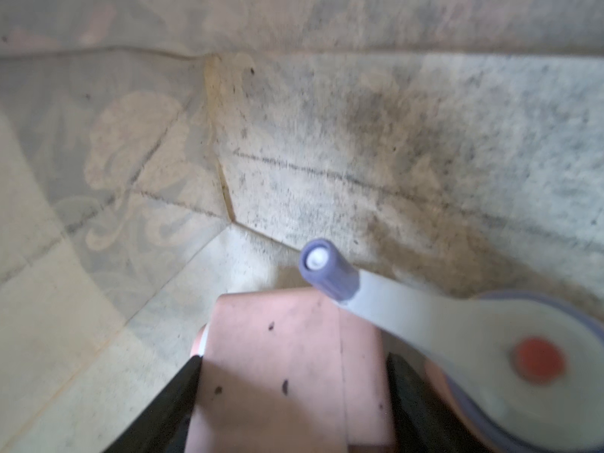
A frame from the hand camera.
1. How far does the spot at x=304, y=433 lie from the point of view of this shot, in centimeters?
6.9 cm.
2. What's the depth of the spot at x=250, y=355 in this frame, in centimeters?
8.0 cm from the camera.
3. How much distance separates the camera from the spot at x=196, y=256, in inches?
Estimated at 6.2 in.
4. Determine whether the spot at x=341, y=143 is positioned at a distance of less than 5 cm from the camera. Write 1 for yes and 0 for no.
0
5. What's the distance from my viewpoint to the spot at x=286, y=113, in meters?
0.117 m from the camera.
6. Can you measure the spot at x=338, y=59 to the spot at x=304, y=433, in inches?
Just about 4.5 in.
